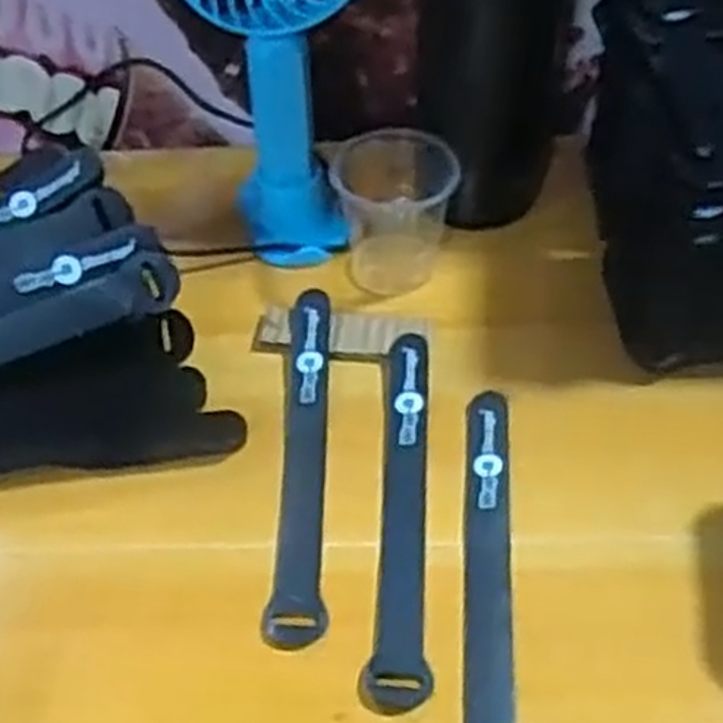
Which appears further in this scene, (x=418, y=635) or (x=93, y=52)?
(x=93, y=52)

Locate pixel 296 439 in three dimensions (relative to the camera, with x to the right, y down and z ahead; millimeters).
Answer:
(-31, 38, 526)

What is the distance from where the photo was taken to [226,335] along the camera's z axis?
0.580 m

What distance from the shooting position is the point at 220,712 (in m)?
0.426

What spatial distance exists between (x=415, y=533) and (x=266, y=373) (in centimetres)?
12.6

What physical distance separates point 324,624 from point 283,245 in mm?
255

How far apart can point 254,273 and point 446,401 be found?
15.2 centimetres

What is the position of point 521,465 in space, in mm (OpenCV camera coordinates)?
(74, 49, 511)

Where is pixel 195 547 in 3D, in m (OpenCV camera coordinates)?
(-0.075, 0.084, 0.484)

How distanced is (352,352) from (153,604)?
0.560 ft

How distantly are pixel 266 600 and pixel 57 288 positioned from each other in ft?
0.582

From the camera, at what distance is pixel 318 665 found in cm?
43.8

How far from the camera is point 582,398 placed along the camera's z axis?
1.778 ft

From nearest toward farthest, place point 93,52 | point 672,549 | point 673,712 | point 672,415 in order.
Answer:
point 673,712 < point 672,549 < point 672,415 < point 93,52

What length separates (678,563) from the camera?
0.474m

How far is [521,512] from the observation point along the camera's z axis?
1.619 ft

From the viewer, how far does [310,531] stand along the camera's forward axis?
0.485 metres

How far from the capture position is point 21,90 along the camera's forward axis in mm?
724

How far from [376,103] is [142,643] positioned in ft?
1.316

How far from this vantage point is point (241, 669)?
0.438 m

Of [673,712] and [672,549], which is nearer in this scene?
[673,712]

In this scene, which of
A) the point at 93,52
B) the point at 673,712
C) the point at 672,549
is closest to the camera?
the point at 673,712

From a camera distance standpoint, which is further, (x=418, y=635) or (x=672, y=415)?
(x=672, y=415)
